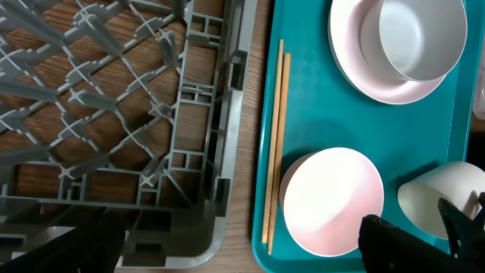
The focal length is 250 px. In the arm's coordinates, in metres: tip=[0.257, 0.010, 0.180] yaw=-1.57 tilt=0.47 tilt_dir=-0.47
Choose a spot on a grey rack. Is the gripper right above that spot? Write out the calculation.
Grey rack: pixel (231, 152)
Spot straight below the gripper: (211, 172)
Gap right in the picture: about 0.011 m
Gap up in the picture: about 0.019 m
Picture right, in the arm's axes = (cos(yaw), sin(yaw)) = (cos(-1.57), sin(-1.57)) = (0.001, -1.000)
Picture up, in the arm's axes = (-sin(yaw), cos(yaw)) = (1.000, 0.001)
Move = gap right * picture right + gap up * picture up = 0.011 * (0.001, -1.000) + 0.019 * (1.000, 0.001) = (0.019, -0.011) m
Goal = tip + move = (0.257, 0.010) + (0.019, -0.011) = (0.276, -0.001) m
Distance to move = sqrt(0.019^2 + (-0.011)^2) = 0.022 m
Lined up (within 0.02 m)? 0.022 >= 0.02, so no
